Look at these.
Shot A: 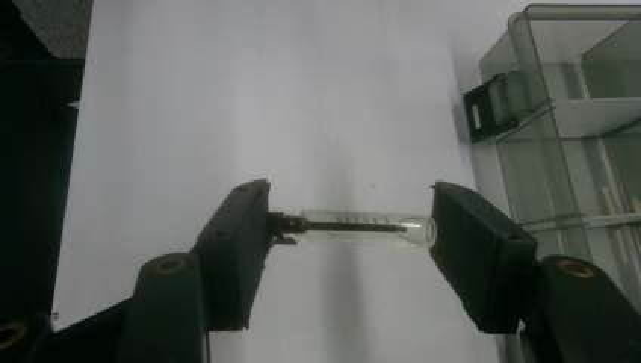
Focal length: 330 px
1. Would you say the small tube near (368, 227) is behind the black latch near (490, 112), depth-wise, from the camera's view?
nope
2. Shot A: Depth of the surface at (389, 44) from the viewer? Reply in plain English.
Looks like 0.184 m.
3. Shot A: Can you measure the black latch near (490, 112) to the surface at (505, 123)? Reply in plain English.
Roughly 0.010 m in a straight line.
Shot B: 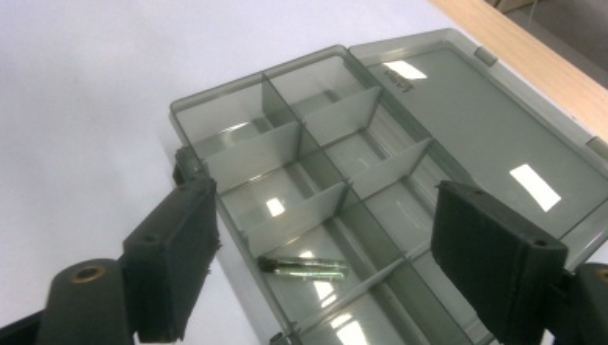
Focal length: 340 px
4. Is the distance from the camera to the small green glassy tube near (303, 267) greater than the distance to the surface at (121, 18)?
nope
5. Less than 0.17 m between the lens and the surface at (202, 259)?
yep
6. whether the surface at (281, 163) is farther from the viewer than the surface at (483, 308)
yep
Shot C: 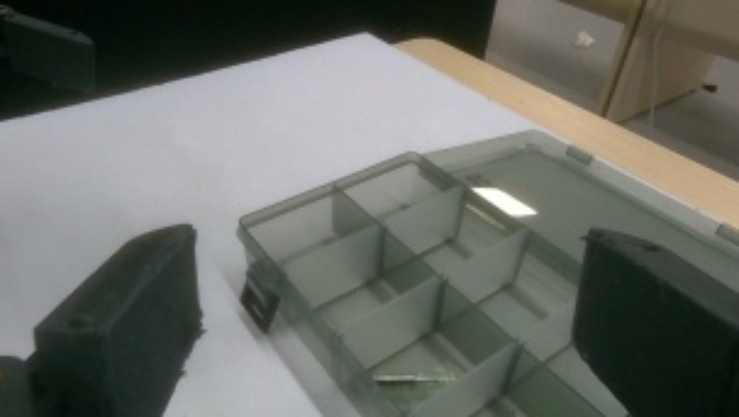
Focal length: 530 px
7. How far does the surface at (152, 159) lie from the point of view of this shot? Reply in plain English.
It's roughly 0.408 m from the lens.
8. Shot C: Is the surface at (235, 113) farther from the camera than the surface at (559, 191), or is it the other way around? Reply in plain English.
The surface at (235, 113) is deeper.
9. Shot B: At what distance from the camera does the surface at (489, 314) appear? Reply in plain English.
That's 0.076 m.
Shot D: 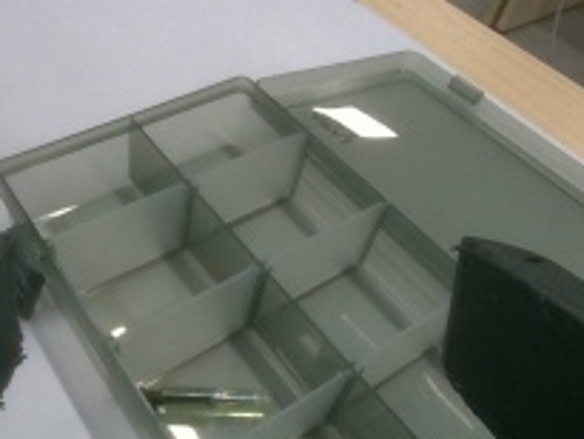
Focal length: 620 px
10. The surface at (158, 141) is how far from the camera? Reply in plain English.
Estimated at 0.286 m.
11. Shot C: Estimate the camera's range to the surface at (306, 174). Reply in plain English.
Maybe 0.400 m.
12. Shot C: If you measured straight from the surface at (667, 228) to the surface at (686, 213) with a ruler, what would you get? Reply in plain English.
Close to 0.017 m.
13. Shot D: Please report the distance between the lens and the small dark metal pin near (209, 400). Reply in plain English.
Looks like 0.230 m.
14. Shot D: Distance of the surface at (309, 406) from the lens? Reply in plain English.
It's 0.202 m away.
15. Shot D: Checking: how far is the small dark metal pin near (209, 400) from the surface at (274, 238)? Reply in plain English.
I get 0.088 m.
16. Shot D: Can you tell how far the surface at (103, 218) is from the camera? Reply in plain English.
0.225 m from the camera.
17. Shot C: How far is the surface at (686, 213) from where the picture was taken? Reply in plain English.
About 0.362 m.
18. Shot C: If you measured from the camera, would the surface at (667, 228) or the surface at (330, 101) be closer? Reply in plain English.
Closer: the surface at (667, 228)
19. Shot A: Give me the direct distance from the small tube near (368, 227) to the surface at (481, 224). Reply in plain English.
It comes to 0.026 m.
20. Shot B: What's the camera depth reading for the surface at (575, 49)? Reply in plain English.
I'd estimate 1.406 m.
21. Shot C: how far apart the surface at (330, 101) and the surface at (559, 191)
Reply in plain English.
About 0.220 m apart.
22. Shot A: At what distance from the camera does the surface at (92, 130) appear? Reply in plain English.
Depth: 0.159 m.
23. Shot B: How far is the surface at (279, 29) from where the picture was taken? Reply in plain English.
Close to 0.316 m.
